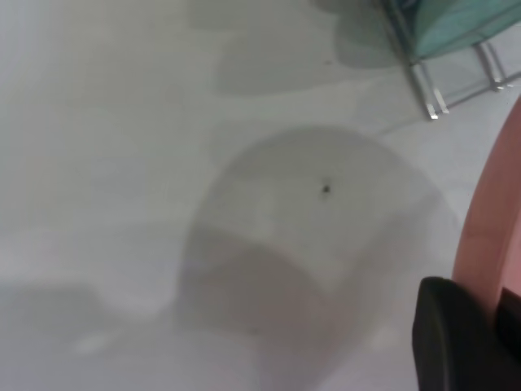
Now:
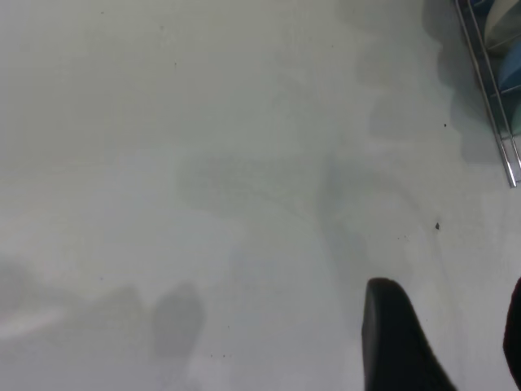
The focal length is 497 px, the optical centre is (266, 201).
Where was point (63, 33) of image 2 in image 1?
out of view
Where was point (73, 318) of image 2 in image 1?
out of view
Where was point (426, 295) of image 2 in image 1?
[319, 275]
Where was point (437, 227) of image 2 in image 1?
[326, 190]
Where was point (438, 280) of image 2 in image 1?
[334, 253]
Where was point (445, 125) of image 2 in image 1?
[327, 62]
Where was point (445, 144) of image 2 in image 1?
[329, 86]
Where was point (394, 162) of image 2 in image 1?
[255, 121]
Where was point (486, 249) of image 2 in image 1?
[399, 202]
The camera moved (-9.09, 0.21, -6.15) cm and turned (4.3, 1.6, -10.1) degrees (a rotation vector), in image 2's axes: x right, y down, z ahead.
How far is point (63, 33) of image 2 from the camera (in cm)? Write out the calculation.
Match in image 1: out of view, so can't triangulate
Depth by eye ~ 21.9 cm
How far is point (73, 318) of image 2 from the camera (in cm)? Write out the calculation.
Match in image 1: out of view, so can't triangulate
Depth by eye ~ 20.0 cm
